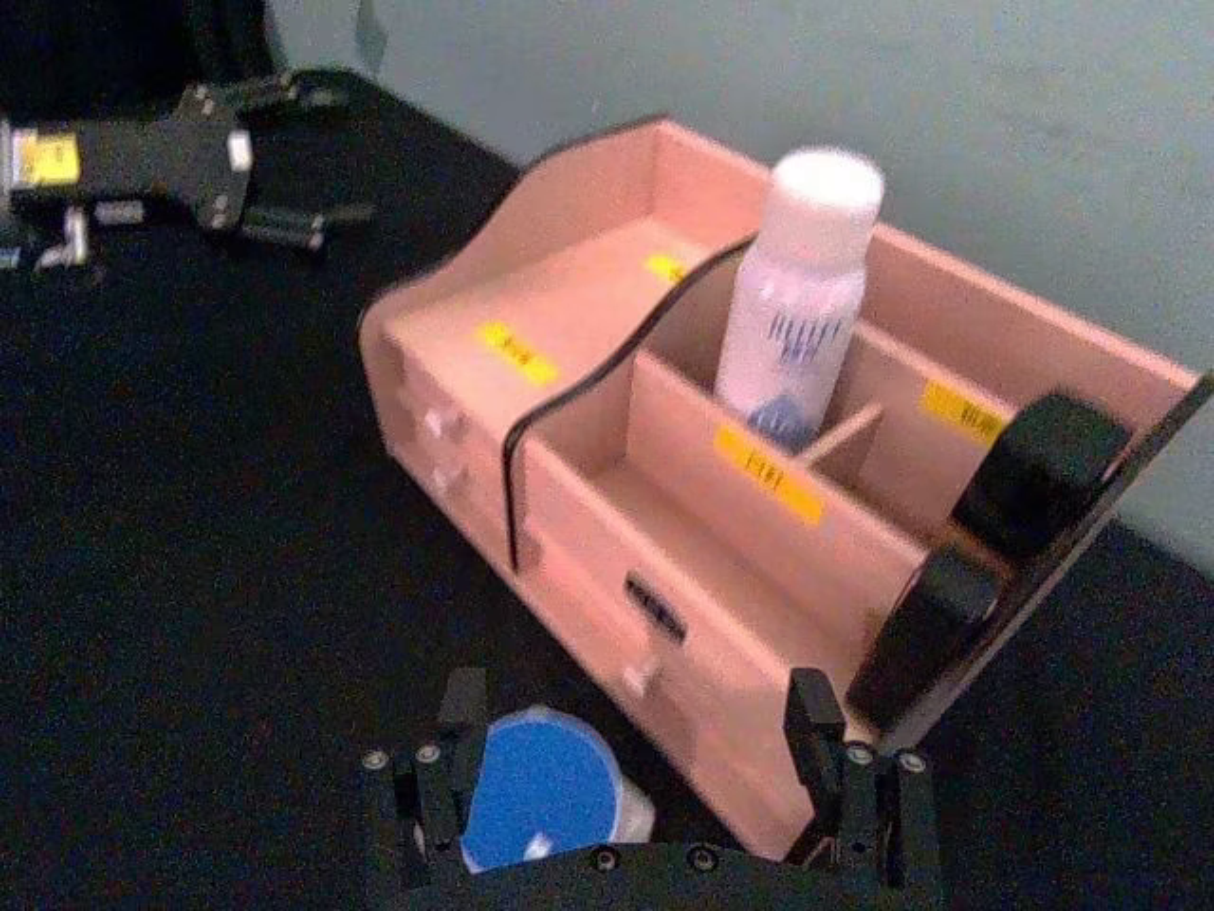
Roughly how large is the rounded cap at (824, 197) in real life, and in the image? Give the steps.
Actual span ≈ 3.9 cm
Edges: (808, 262), (837, 148)
Apparent span = sqrt((837 - 808)^2 + (262 - 148)^2) = 118 px
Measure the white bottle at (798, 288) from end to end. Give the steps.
Actual span ≈ 9.9 cm
Edges: (755, 429), (841, 150)
Apparent span = sqrt((841 - 755)^2 + (429 - 150)^2) = 292 px
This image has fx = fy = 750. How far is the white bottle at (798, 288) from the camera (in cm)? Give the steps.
Depth = focal length * actual span / apparent span = 750 * 9.9 / 292 = 25.4 cm
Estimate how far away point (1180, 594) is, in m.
0.358
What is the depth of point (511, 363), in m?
0.330
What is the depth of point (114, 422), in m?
0.409
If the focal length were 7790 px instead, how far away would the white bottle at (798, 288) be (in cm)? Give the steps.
Depth = focal length * actual span / apparent span = 7790 * 9.9 / 292 = 264.1 cm
